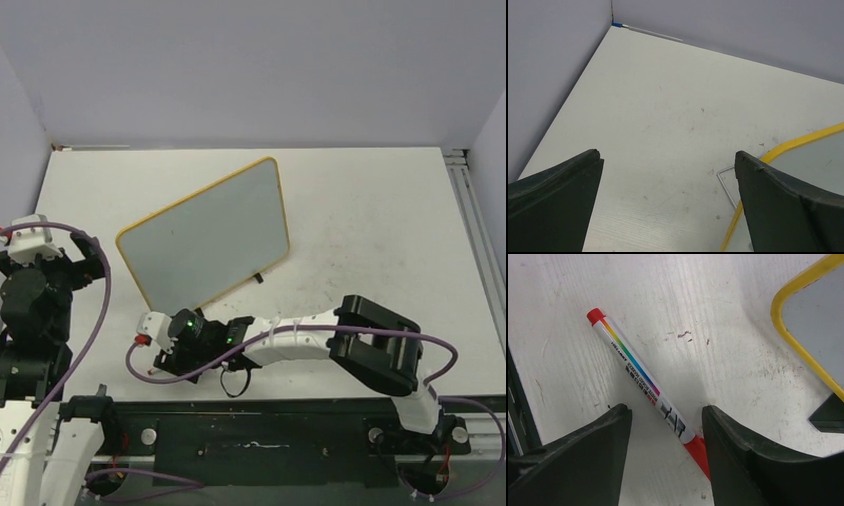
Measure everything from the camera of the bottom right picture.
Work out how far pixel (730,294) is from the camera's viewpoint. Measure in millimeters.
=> ~149 mm
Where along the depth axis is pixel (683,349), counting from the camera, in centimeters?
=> ~15.1 cm
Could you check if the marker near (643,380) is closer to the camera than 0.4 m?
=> Yes
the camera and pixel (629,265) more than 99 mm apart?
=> Yes
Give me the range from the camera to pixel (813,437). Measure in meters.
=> ~0.166 m
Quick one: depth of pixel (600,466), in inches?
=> ~3.2 in
